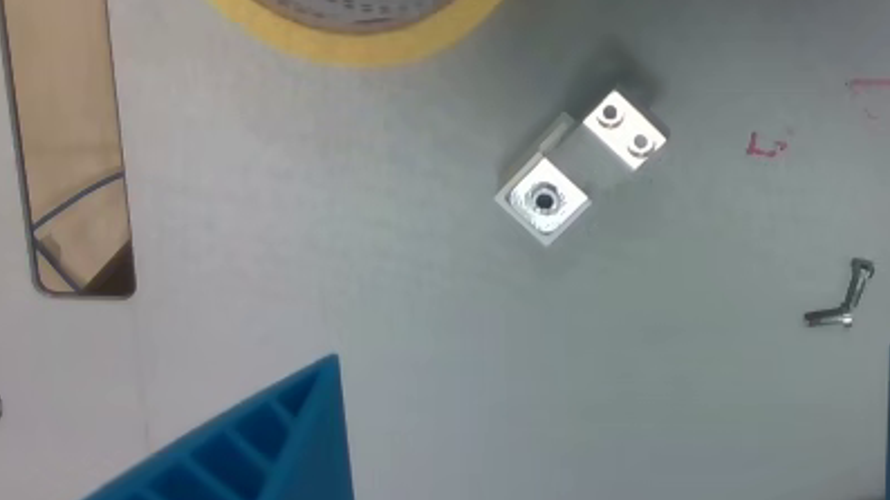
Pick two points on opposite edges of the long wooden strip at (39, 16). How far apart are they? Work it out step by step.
Real size ≈ 3.1 cm
Opposite edges: (0, 21), (105, 10)
Size in the image = √((105 − 0)² + (21 − 10)²) = 106 px
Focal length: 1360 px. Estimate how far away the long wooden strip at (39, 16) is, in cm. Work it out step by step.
Depth = focal length × real size ÷ size in the image = 1360 × 3.1 ÷ 106 = 39.8 cm
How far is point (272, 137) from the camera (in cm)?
41.2
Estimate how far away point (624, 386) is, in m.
0.448
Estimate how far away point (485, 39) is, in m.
0.401
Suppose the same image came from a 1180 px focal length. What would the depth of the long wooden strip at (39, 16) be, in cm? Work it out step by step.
Depth = focal length × real size ÷ size in the image = 1180 × 3.1 ÷ 106 = 34.5 cm
